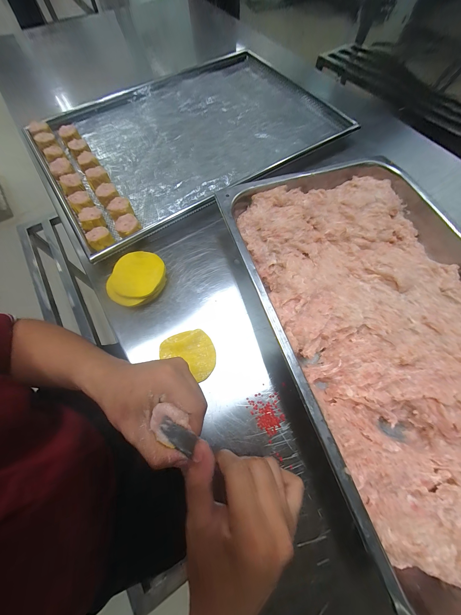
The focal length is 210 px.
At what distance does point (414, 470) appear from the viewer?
8.64 inches

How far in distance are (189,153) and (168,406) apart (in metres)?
0.52

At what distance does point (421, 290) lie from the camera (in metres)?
0.29

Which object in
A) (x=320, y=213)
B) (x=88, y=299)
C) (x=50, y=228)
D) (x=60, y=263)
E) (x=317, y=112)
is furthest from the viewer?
(x=88, y=299)

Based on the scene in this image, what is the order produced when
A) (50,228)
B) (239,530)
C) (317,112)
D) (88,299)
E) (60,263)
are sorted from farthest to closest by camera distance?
(88,299) → (60,263) → (50,228) → (317,112) → (239,530)

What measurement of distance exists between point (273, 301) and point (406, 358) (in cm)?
17.6

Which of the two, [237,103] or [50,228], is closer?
[237,103]

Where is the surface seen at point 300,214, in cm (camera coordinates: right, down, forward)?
(10.9, -14.6, 33.0)

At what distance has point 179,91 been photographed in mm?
545

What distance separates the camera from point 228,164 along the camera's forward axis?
1.455ft

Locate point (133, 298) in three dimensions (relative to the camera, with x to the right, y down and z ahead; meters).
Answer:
(-0.144, -0.014, 0.314)

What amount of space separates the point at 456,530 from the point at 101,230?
555mm

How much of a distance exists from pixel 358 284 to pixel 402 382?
13.4 centimetres

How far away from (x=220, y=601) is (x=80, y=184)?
0.57 metres

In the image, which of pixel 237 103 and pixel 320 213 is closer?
pixel 320 213

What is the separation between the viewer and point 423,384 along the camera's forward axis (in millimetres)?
251

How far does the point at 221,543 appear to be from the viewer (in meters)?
0.15

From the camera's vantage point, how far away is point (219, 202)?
12.82 inches

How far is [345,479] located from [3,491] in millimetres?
288

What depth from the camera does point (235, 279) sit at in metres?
0.35

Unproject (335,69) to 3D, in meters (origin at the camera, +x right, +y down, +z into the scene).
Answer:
(0.571, -1.291, 1.146)

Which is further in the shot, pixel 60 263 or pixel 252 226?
pixel 60 263

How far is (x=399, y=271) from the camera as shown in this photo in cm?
29.2
